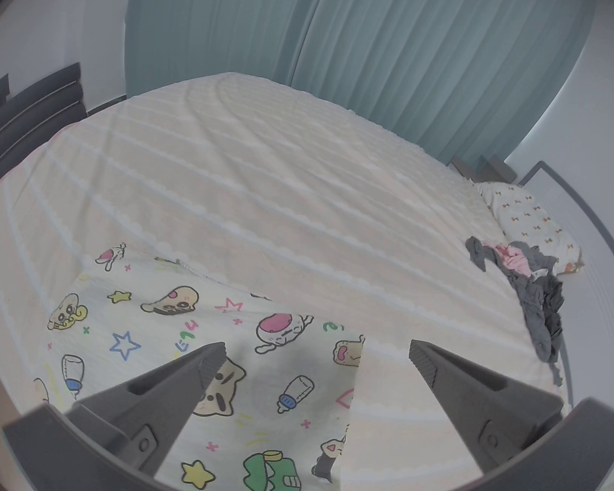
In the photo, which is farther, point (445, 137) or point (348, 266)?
point (445, 137)

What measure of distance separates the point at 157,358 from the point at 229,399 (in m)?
0.062

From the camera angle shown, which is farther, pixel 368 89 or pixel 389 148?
pixel 368 89

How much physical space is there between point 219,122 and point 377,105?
3.648 feet

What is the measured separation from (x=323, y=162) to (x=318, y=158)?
2.0cm

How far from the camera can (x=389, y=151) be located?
68.8 cm

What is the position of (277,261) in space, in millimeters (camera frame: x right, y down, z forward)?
(-39, 21, 257)

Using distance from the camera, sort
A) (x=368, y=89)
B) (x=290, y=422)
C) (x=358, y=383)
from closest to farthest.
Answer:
(x=290, y=422) → (x=358, y=383) → (x=368, y=89)

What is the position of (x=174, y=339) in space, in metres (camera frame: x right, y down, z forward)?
(-0.104, 0.072, 0.127)

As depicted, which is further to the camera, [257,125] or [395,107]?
[395,107]

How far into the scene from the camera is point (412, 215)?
438mm

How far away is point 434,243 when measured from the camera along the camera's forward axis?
0.398 m

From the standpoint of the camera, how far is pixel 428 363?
0.070 metres

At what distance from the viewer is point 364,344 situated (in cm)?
22.0

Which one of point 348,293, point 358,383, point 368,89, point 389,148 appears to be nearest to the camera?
point 358,383

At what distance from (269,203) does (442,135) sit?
1458mm

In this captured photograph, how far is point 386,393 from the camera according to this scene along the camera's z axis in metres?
0.188

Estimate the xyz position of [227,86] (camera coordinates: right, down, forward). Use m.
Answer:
(-0.357, -0.700, 0.687)

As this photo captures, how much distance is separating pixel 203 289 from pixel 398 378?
251mm

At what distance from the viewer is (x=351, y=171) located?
0.472 m

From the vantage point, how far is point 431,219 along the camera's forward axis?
46.0cm

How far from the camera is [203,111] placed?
466mm

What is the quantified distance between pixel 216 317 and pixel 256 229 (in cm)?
15.2
